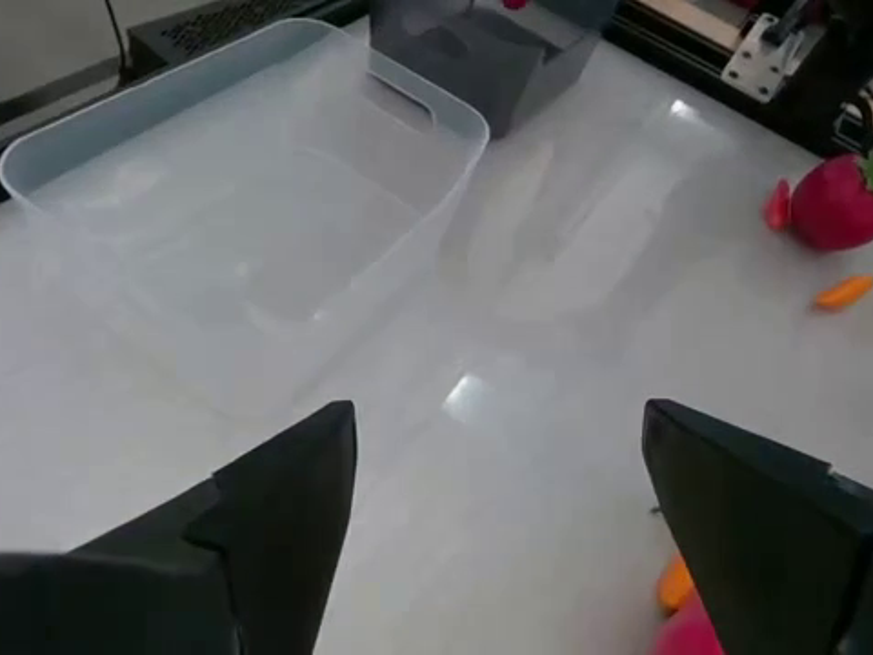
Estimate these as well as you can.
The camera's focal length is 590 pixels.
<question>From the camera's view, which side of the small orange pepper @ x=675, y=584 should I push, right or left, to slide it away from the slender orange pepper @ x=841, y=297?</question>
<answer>right</answer>
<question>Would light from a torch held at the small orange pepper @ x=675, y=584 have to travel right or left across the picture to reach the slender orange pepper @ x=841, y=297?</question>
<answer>right</answer>
